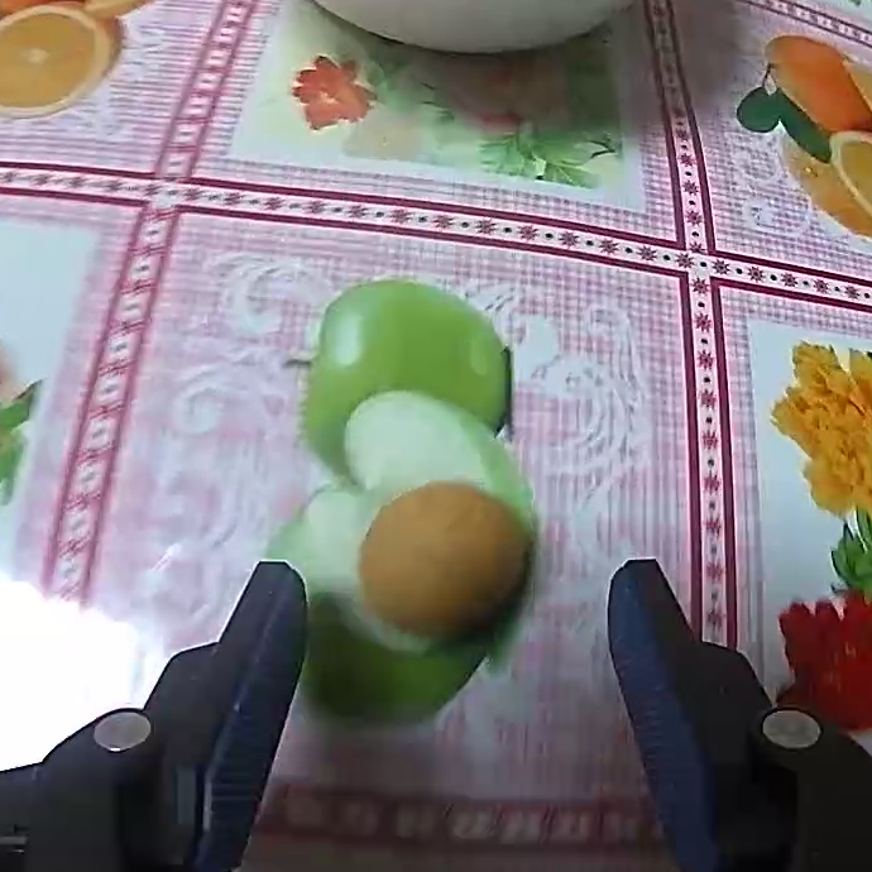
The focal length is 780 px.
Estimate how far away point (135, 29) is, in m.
0.183
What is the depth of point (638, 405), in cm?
15.7
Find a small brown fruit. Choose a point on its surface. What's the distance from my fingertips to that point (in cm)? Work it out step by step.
Where the fingertips would meet: at (453, 581), depth ≈ 13.1 cm
Small brown fruit: at (446, 556), depth ≈ 11.9 cm
Ahead = object depth - fingertip depth = 11.9 - 13.1 = -1.2 cm
Right of the fingertips ≈ -0.1 cm
Down from the fingertips ≈ -0.7 cm
Straight-line distance = √(ahead² + right² + down²) = √((-1.2)² + (-0.1)² + (-0.7)²) = 1.4 cm
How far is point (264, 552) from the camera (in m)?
0.135
